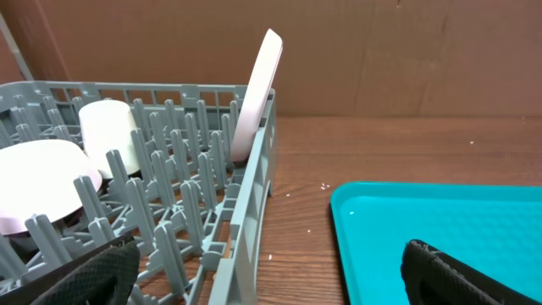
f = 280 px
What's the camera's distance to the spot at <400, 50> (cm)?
Estimated at 53.9 cm.
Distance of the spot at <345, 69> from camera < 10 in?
no
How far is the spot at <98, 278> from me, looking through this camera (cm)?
About 7.4 cm.
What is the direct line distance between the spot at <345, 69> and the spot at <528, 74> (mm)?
Looks like 385 mm.
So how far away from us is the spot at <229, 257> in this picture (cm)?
I'd say 17.2 cm.
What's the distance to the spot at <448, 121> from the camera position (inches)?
Its depth is about 23.4 in.
